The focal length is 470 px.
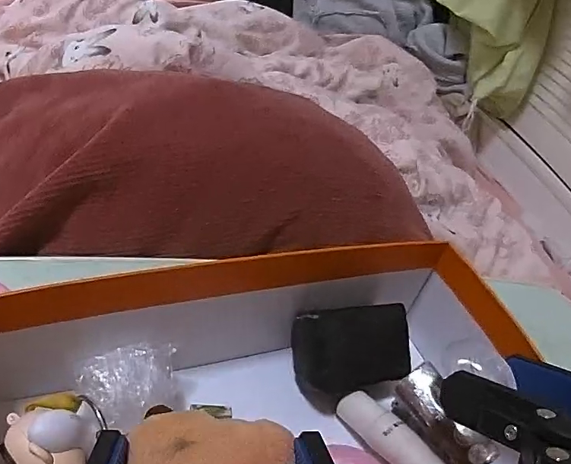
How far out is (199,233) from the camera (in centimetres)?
27.3

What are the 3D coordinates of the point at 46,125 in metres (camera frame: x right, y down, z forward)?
(-0.164, -0.082, 0.297)

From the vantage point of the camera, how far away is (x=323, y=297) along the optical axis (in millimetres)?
219

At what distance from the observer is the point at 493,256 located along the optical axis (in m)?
0.561

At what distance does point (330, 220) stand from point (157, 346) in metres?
0.152

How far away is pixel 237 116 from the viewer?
0.294 m

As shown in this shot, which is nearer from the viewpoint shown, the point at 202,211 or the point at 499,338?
the point at 499,338

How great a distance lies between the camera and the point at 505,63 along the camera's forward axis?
82.0 cm

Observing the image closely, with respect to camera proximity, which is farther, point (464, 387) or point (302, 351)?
point (302, 351)

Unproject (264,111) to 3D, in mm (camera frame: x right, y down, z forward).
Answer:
(-12, -81, 307)

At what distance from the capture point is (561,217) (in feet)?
2.550

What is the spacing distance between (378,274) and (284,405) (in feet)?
0.257

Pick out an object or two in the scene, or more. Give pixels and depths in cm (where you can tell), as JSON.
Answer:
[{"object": "white tube", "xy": [400, 443], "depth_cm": 18.3}, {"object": "crumpled clear wrap", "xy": [126, 375]}, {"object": "small figurine", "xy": [38, 451], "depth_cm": 13.2}]

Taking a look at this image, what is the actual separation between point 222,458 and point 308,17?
1089 mm

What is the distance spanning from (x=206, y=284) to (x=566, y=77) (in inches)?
34.86

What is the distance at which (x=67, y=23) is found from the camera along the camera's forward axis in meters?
0.650

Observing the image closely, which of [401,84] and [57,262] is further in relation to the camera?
[401,84]

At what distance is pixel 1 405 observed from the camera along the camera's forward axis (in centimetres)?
15.5
